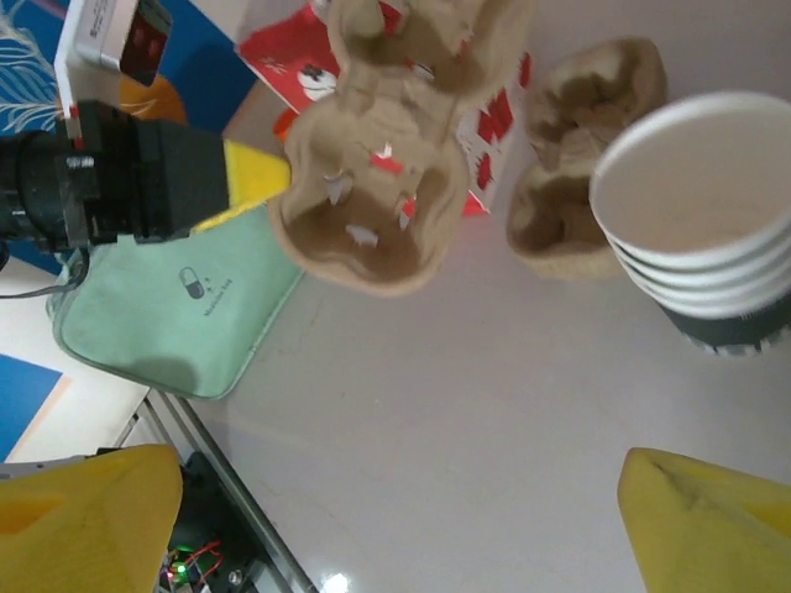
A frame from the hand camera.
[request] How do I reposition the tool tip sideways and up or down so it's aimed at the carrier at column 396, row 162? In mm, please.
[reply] 2 millimeters left, then 12 millimeters up.
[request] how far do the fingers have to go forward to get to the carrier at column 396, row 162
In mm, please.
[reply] 231 millimeters.
